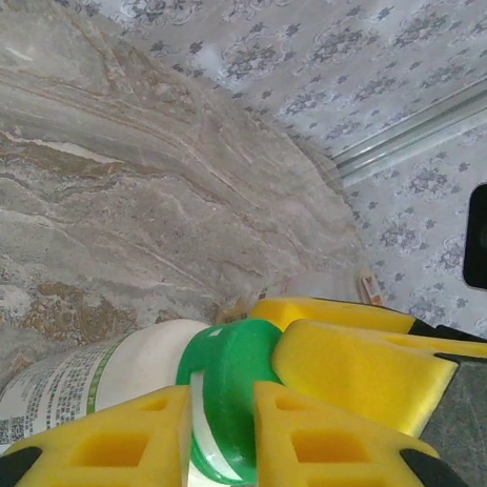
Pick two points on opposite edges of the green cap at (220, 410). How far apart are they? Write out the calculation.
Actual size ≈ 3.7 cm
Edges: (205, 476), (241, 320)
Size in pixels = √((241 − 205)² + (476 − 320)²) = 160 px
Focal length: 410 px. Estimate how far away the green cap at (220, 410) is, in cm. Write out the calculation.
Depth = focal length × actual size / size in pixels = 410 × 3.7 / 160 = 9.5 cm
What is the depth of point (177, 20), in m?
0.319
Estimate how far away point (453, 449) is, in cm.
9.0
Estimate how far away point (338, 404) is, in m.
0.094
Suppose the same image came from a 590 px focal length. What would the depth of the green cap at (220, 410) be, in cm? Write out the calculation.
Depth = focal length × actual size / size in pixels = 590 × 3.7 / 160 = 13.6 cm
